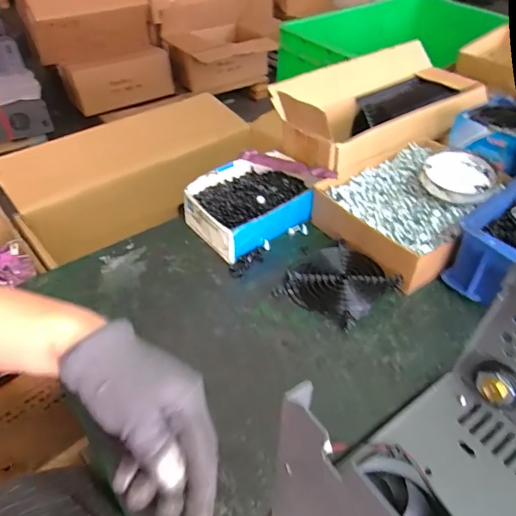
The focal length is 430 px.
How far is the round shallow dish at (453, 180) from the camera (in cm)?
53.4
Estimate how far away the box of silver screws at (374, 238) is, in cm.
53.0
